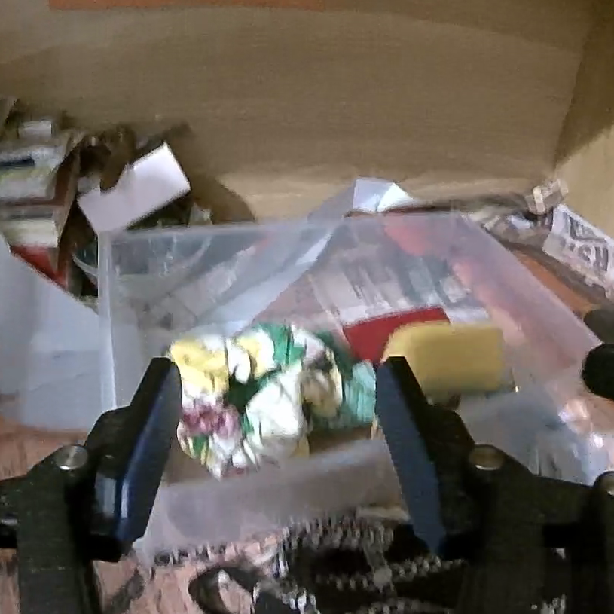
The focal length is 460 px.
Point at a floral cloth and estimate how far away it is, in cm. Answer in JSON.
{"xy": [270, 385], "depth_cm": 21.1}
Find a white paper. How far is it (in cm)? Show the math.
Position in the image: (152, 181)
Edge pixels: (88, 220), (180, 166)
Size in pixels = sqrt((180 - 88)**2 + (220 - 166)**2) = 107 px
Physical size ~ 7.1 cm
Distance = focal length * physical size / size in pixels = 460 * 7.1 / 107 = 30.5 cm
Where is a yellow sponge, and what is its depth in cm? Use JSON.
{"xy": [453, 358], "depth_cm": 22.1}
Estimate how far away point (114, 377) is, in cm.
17.2
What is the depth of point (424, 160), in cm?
43.6
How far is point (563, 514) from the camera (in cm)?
6.1
